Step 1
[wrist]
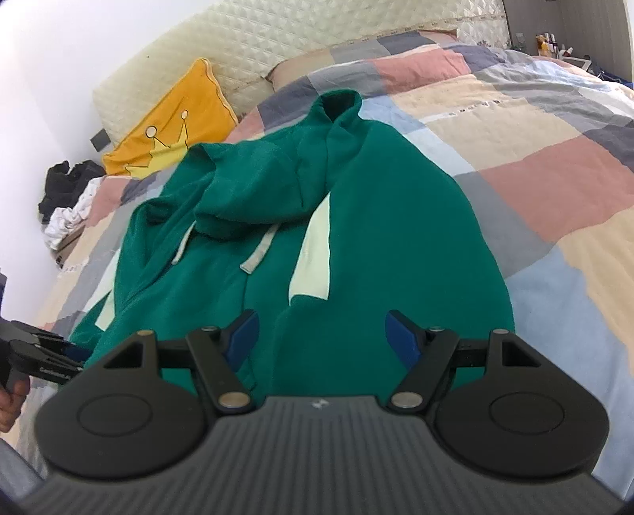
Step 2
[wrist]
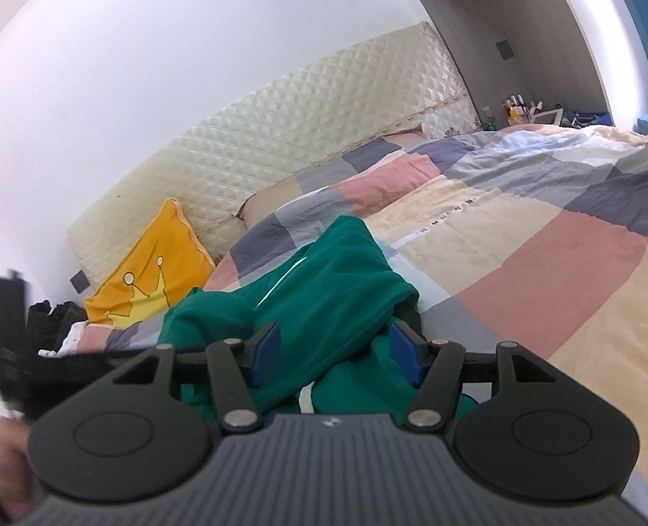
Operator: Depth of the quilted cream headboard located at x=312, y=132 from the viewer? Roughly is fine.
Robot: 1.05 metres
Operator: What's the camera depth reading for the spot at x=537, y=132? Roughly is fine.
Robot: 0.68 metres
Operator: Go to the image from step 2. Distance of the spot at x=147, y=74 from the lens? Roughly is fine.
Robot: 0.97 metres
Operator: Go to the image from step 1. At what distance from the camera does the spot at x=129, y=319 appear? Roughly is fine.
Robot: 0.26 metres
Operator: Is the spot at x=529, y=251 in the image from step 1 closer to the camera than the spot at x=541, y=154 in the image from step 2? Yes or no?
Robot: Yes
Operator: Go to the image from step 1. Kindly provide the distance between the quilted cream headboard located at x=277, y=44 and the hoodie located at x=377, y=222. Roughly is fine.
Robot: 0.96 metres
